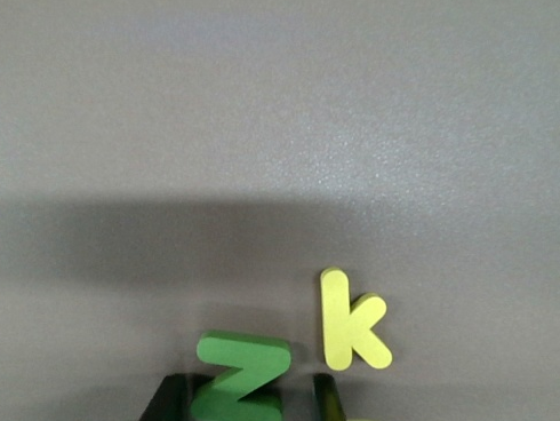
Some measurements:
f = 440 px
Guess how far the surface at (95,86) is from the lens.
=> 14.9 centimeters
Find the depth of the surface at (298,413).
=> 15.0 centimeters
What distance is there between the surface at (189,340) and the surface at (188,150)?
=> 6.5 centimeters
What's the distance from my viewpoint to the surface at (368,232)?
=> 14.9 centimeters
